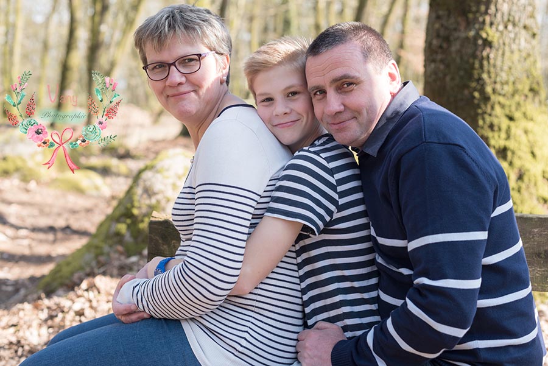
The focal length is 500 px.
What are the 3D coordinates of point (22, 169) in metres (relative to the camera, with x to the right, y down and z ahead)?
(-4.57, -0.24, 9.18)

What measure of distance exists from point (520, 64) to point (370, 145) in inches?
90.5

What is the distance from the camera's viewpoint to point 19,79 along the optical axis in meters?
2.05

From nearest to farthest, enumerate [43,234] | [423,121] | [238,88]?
[423,121] → [43,234] → [238,88]

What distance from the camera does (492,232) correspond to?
1643mm

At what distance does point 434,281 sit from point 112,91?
156 cm

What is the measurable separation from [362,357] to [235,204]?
0.69 m

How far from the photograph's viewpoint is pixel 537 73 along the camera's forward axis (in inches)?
146

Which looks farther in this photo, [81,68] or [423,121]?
[81,68]

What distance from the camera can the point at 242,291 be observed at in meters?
1.89

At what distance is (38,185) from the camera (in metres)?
8.93

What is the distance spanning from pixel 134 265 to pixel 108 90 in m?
2.65

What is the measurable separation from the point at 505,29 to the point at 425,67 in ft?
1.91

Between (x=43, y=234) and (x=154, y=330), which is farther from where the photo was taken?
(x=43, y=234)

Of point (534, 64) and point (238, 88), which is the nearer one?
point (534, 64)

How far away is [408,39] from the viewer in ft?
49.2

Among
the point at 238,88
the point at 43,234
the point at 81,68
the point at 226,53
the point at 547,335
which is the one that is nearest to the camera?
the point at 226,53

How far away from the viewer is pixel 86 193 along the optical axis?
8.77 metres

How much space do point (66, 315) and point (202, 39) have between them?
2.85m

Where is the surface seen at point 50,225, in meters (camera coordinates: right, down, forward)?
(-3.33, 0.64, 7.52)

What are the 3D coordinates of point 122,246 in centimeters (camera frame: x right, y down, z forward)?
(-141, 59, 467)

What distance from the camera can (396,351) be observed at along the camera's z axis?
1.63m

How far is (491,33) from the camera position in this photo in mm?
3498
